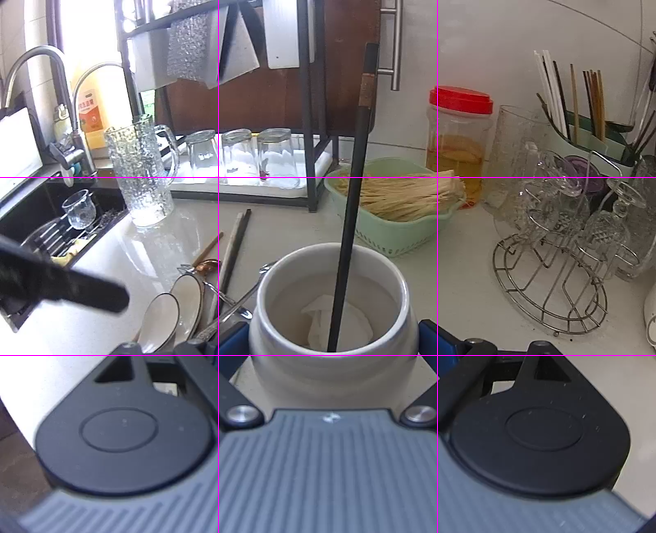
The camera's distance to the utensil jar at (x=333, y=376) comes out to 0.095 meters.
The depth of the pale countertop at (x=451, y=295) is 0.284 meters.
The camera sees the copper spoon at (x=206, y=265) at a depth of 0.320 meters.
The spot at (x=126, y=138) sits 0.316 meters from the camera.
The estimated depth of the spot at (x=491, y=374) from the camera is 0.081 meters.
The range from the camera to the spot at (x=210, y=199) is 0.435 meters.
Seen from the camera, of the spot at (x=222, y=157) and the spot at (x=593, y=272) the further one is the spot at (x=222, y=157).
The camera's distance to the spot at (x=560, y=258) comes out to 0.310 meters.
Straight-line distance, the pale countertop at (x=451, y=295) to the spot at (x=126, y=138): 0.440 meters.
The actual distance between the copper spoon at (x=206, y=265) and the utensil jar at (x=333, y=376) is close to 0.267 meters.
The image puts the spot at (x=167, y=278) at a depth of 0.308 meters.
